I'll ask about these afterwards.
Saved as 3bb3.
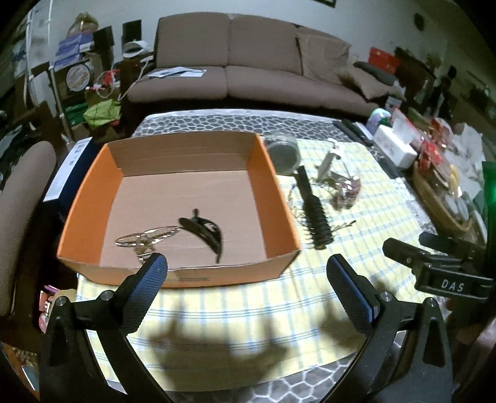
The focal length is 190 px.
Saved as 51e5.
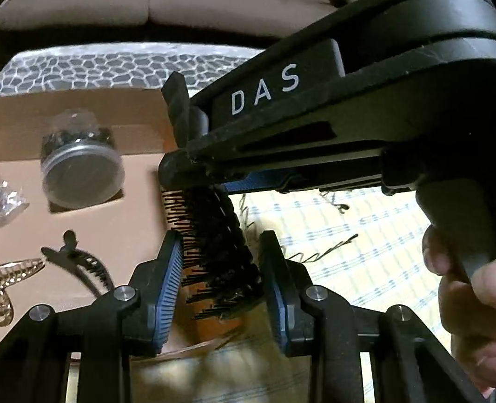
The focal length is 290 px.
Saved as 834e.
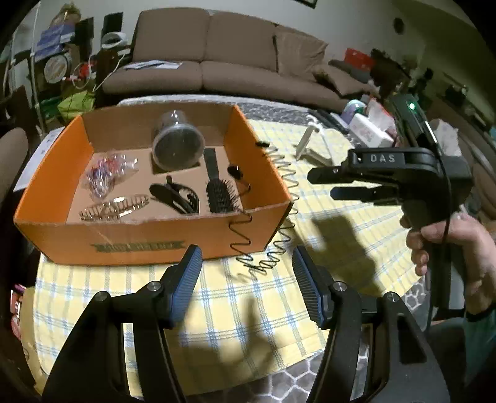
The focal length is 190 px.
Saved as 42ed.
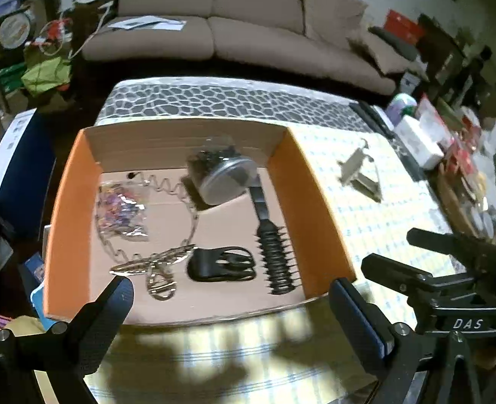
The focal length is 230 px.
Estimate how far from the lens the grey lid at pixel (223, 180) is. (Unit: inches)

~11.3 in

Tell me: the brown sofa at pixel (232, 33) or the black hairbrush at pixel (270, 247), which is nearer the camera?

the black hairbrush

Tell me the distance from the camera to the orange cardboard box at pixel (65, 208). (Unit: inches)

~7.5 in

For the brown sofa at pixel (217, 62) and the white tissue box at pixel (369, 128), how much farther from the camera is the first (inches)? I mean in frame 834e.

~24.2 in

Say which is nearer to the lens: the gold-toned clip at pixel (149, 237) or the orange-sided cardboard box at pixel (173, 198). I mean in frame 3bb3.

the gold-toned clip

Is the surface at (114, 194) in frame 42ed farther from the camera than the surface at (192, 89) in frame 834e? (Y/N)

N

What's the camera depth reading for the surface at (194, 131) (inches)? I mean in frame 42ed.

~12.3 in

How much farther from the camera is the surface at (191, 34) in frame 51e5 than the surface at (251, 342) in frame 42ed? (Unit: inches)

27.5 in

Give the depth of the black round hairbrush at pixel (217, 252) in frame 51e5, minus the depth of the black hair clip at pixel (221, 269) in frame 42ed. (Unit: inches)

-5.1 in

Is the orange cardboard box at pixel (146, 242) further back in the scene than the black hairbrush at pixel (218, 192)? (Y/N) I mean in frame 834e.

N

